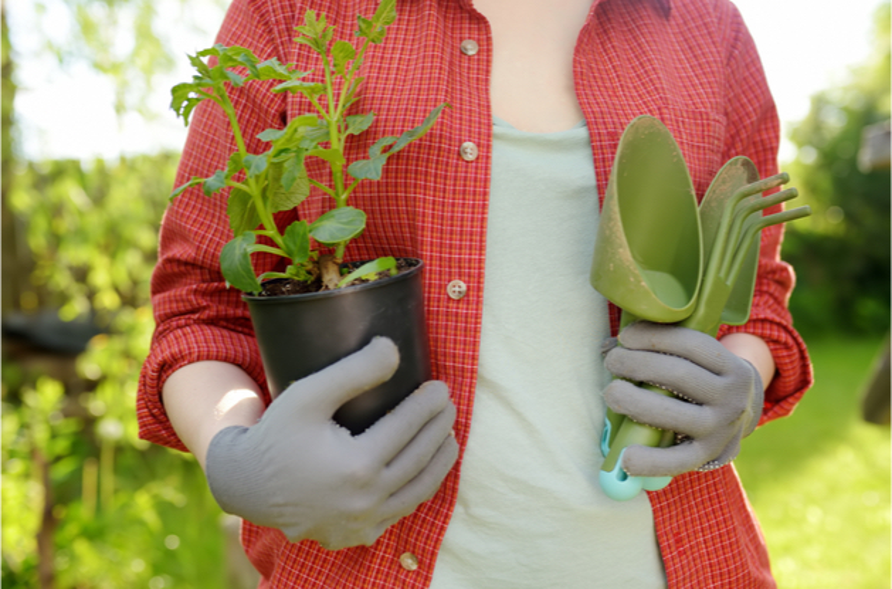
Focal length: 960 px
Roughly how far is the shirt cuff at pixel (182, 356) from the gray glove cuff at pixel (233, 471) in the actual scene? (Unit: inches)
Answer:
4.9 inches
Depth estimate for the gray glove cuff at pixel (233, 471), please. (Unit: inches)
Answer:
25.3 inches
Given 40 inches, is the plant stem at pixel (250, 180) nearer the camera than that? (Y/N)
Answer:
Y
Which one is closer up, the black plastic flower pot or the shirt cuff at pixel (182, 356)?
Answer:
the black plastic flower pot
What depth would a depth sensor at the camera report for the gardening glove at pixel (333, 460)? (Unit: inches)
Answer:
24.4 inches
i need the depth for the green garden trowel at pixel (674, 259)
(Unit: inches)
Answer:
27.4 inches
